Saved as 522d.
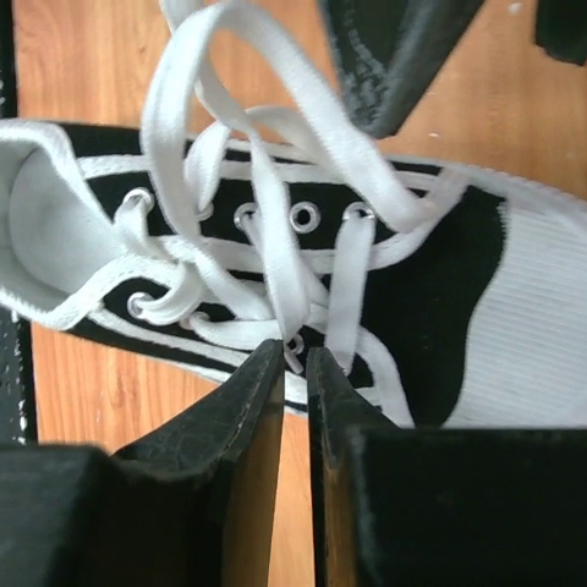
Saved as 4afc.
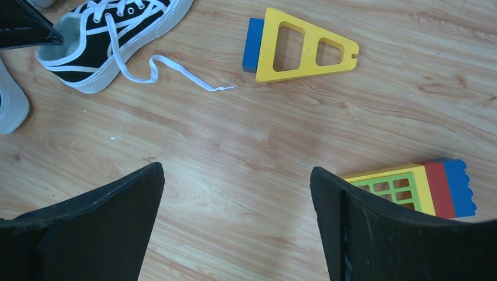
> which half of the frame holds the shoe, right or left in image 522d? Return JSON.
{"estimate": "left"}
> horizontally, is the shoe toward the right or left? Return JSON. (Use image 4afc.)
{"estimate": "left"}
